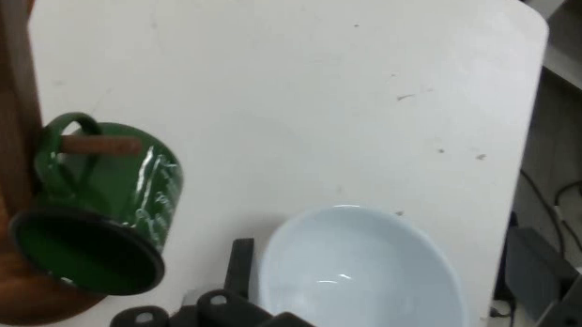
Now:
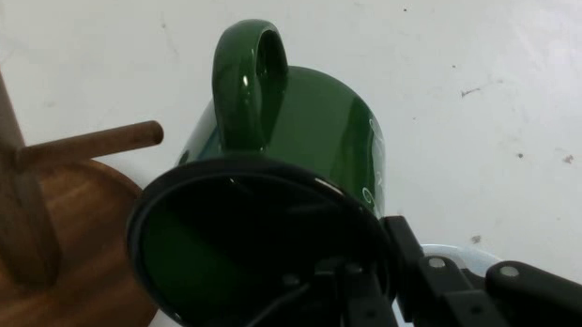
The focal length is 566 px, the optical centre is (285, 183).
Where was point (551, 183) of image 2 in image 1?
[464, 175]
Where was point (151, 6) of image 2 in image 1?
[145, 8]
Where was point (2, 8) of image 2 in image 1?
hidden
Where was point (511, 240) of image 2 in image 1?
[426, 216]
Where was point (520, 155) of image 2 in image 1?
[441, 151]
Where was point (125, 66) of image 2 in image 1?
[122, 56]
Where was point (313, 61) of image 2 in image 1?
[277, 63]
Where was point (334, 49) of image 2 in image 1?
[296, 54]
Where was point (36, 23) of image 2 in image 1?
[50, 16]
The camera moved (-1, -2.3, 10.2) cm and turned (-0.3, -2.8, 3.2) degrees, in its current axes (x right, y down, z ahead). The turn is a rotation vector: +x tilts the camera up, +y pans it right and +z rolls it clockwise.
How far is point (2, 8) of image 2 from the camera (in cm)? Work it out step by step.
Match in image 1: hidden, so can't triangulate
Estimated depth ≈ 42.5 cm
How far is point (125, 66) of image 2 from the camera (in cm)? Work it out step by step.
Match in image 1: (122, 56)
Lens distortion: small
Without the rotation = (122, 56) rotated by (0.3, 2.8, -3.2) degrees = (145, 63)
Shift in x = 145 - 125 = 20 px
Pixels from centre = 145 - 285 = -140 px
Depth = (focal length × move right - pixels from centre × move ahead) / shift = (566 × (-1) - (-140) × 10.2) / 20 = (-566 - (-1428)) / 20 = 862 / 20 = 43.1 cm
